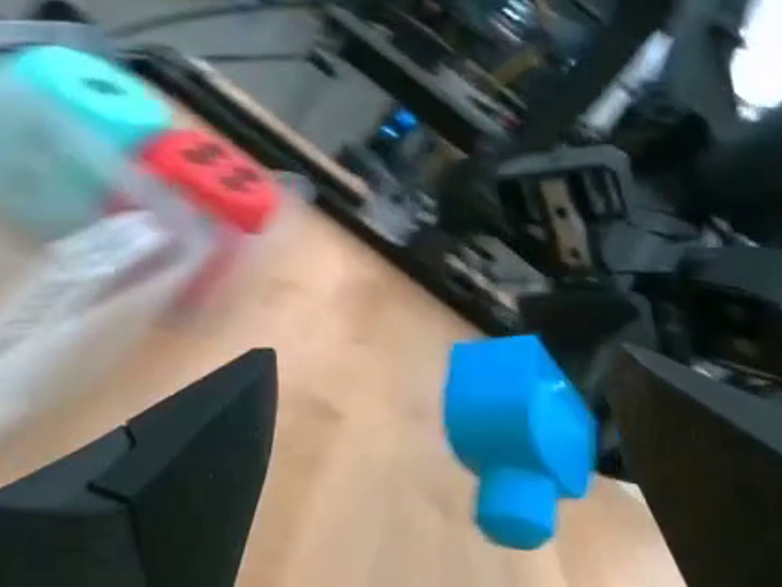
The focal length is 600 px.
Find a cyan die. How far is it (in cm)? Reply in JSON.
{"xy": [67, 113], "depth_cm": 30.5}
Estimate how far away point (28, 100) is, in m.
0.301
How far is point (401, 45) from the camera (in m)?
1.031
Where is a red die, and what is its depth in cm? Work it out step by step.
Pixel: (201, 165)
Edge pixels: (159, 136), (272, 215)
Apparent span = √((272 - 159)² + (215 - 136)²) = 138 px
True span ≈ 7.8 cm
Depth = focal length × true span / apparent span = 600 × 7.8 / 138 = 33.9 cm
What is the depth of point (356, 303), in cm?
52.7
